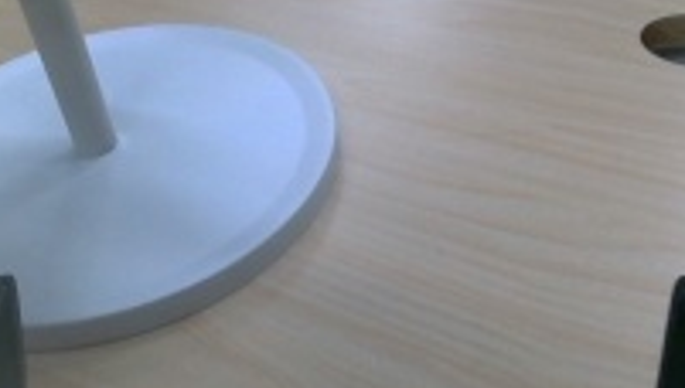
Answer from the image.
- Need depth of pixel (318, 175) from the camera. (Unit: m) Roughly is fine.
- 0.29 m.
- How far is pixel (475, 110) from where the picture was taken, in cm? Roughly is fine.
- 34 cm.
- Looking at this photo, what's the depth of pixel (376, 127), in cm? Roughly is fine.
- 33 cm.
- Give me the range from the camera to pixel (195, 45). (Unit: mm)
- 378 mm.
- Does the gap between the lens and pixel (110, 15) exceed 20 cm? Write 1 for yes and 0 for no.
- 1
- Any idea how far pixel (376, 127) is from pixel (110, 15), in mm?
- 205 mm.
